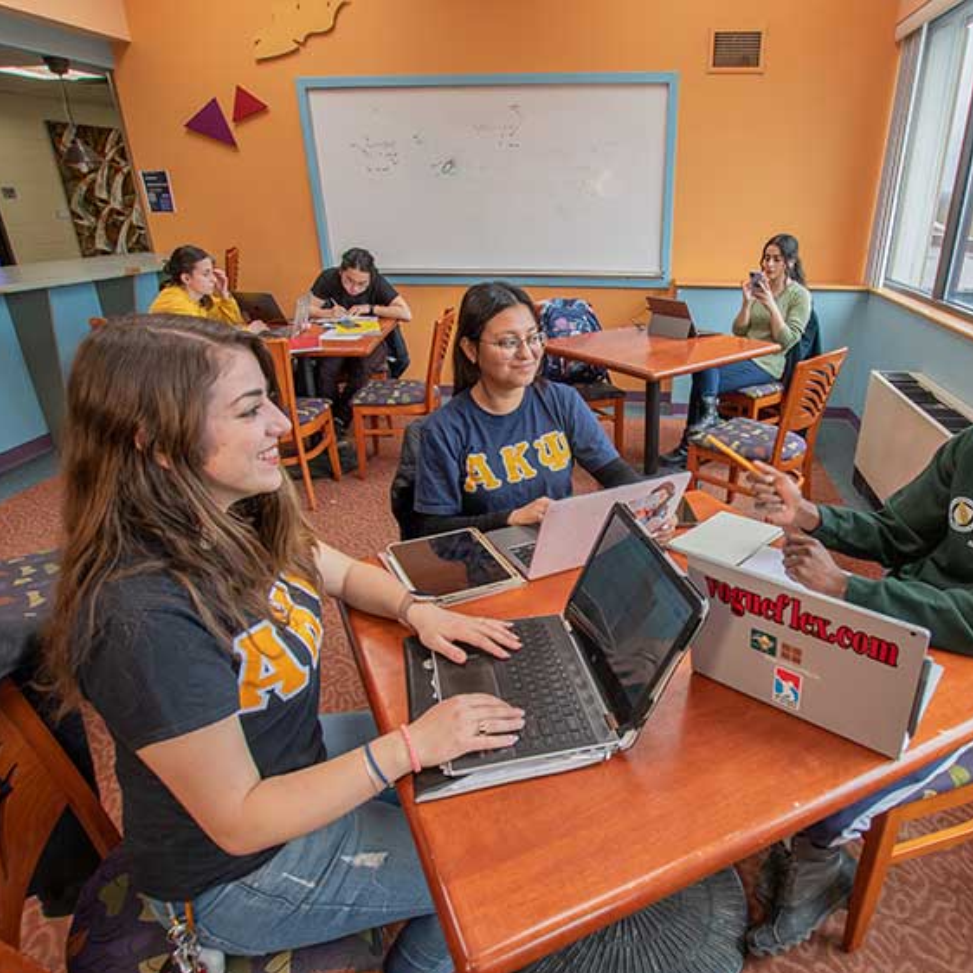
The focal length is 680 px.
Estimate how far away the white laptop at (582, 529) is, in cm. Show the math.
Edge pixels: (488, 538), (690, 476)
Real span ≈ 37.8 cm
Span in pixels = sqrt((690 - 488)^2 + (538 - 476)^2) = 211 px
Distance = focal length * real span / span in pixels = 680 * 37.8 / 211 = 121.8 cm
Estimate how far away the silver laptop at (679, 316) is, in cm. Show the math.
Edge pixels: (649, 332), (715, 334)
Real span ≈ 35.6 cm
Span in pixels = sqrt((715 - 649)^2 + (334 - 332)^2) = 66 px
Distance = focal length * real span / span in pixels = 680 * 35.6 / 66 = 366.8 cm
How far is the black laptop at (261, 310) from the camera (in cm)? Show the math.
Edge pixels: (233, 293), (288, 323)
Real span ≈ 42.8 cm
Span in pixels = sqrt((288 - 233)^2 + (323 - 293)^2) = 63 px
Distance = focal length * real span / span in pixels = 680 * 42.8 / 63 = 462.0 cm
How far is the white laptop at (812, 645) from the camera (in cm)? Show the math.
Edge pixels: (703, 623), (927, 701)
Real span ≈ 30.0 cm
Span in pixels = sqrt((927 - 703)^2 + (701 - 623)^2) = 237 px
Distance = focal length * real span / span in pixels = 680 * 30.0 / 237 = 86.1 cm
